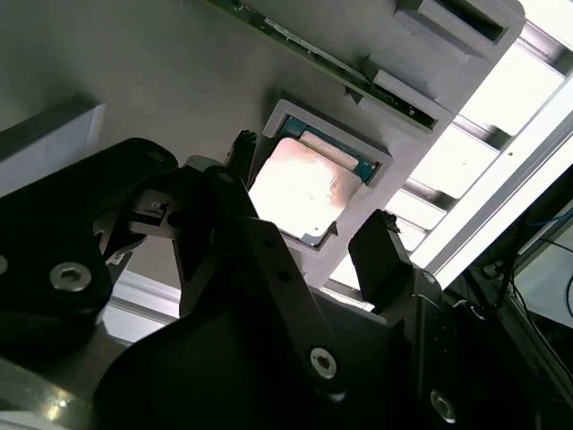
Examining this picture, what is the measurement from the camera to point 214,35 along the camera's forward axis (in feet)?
0.470

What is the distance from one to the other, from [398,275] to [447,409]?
60mm

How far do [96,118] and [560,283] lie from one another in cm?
144.1

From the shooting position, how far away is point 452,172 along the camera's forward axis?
182mm

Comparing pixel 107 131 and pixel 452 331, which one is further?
pixel 107 131

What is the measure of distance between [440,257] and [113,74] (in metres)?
0.197

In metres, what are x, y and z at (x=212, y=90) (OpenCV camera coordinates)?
(-0.032, -0.054, 0.155)

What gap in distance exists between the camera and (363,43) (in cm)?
14.3

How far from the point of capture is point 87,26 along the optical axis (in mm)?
142

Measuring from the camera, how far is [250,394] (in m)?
0.060

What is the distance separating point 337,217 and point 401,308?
0.234 ft

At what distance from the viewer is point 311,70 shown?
5.89 inches

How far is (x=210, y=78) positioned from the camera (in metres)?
0.152

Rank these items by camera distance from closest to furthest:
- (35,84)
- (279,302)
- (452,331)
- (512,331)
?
(279,302), (452,331), (35,84), (512,331)

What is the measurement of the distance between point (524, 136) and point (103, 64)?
0.646ft

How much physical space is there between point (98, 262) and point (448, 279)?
8.19 inches

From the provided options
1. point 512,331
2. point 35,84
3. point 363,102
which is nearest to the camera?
point 363,102

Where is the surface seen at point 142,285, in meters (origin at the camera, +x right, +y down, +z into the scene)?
(-0.091, 0.046, 0.226)

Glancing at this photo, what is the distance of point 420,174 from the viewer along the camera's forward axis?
0.183 meters

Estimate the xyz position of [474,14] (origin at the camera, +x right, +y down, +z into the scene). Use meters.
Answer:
(0.065, -0.068, 0.120)

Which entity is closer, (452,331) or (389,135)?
(452,331)

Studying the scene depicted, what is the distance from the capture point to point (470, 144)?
0.569 ft

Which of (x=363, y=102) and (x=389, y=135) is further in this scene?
(x=389, y=135)
